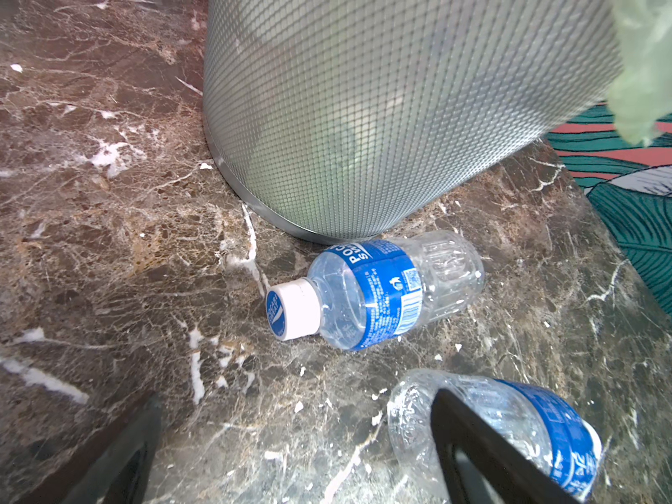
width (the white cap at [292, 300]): 32 mm
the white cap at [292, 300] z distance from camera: 156 mm
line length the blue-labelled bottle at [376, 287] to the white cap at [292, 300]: 48 mm
